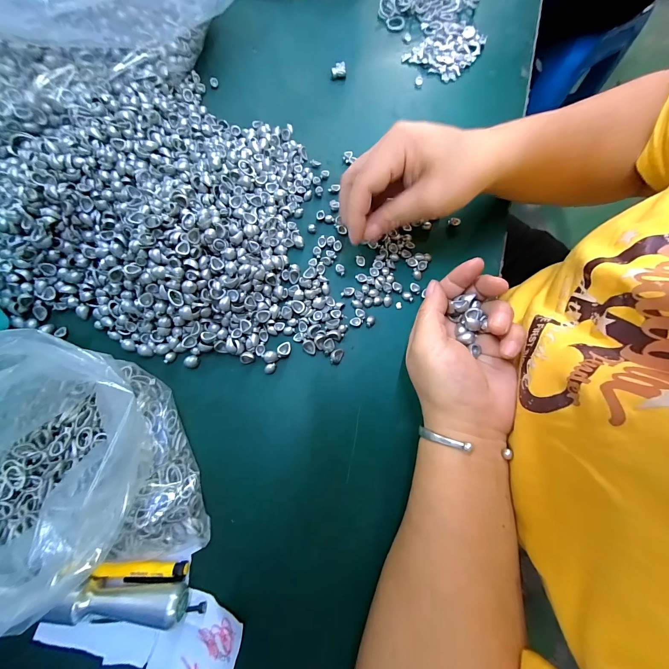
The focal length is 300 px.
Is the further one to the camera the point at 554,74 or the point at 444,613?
the point at 554,74

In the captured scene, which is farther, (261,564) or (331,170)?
(331,170)

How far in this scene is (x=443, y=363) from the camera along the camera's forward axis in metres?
0.184

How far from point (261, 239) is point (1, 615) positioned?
0.269m

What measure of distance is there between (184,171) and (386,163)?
18.3 cm

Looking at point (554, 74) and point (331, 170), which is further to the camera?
point (554, 74)

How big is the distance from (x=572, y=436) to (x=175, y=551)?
0.826 ft

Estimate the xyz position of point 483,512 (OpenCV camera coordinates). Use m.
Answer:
(0.086, 0.103, 0.171)

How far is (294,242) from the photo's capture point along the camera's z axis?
0.271 m

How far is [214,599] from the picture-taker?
19.6cm

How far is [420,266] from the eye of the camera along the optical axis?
10.49 inches

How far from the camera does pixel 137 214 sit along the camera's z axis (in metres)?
0.239

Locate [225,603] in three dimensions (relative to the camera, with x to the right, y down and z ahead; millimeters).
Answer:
(-72, 177, 195)

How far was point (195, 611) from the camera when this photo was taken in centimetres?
19.3

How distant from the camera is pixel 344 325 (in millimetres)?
251

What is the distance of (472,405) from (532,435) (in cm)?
3.4

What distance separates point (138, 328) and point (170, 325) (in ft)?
0.100

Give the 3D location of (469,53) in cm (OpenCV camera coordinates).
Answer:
(15.3, -31.9, 33.6)

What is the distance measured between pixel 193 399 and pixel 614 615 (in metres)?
0.253

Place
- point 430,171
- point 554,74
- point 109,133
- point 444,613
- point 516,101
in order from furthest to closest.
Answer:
point 554,74 → point 516,101 → point 109,133 → point 430,171 → point 444,613

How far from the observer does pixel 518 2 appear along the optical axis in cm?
36.3

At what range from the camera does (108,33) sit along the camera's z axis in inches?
10.70

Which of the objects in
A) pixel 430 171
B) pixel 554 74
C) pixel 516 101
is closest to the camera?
pixel 430 171
